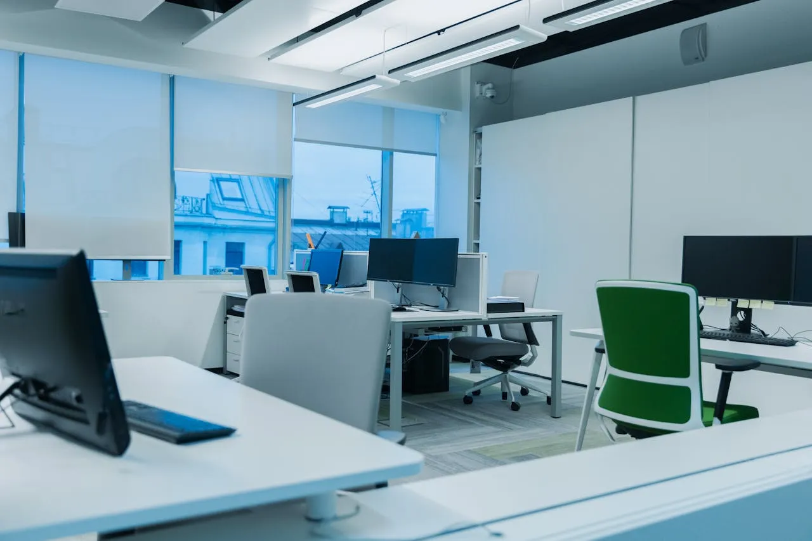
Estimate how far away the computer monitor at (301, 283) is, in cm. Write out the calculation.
Edge pixels: (287, 281), (319, 282)
Physical size ≈ 25.0 cm
Size in pixels = √((319 − 287)² + (282 − 281)²) = 32 px
Focal length ≈ 690 px
Depth = focal length × physical size ÷ size in pixels = 690 × 25.0 ÷ 32 = 539.1 cm
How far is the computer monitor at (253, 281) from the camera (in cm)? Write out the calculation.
Edge pixels: (242, 265), (249, 296)
Physical size ≈ 27.5 cm
Size in pixels = √((249 − 242)² + (296 − 265)²) = 32 px
Depth = focal length × physical size ÷ size in pixels = 690 × 27.5 ÷ 32 = 593.0 cm
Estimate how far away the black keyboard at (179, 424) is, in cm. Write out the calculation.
Edge pixels: (122, 402), (234, 432)
Physical size ≈ 21.5 cm
Size in pixels = √((234 − 122)² + (432 − 402)²) = 116 px
Depth = focal length × physical size ÷ size in pixels = 690 × 21.5 ÷ 116 = 127.9 cm
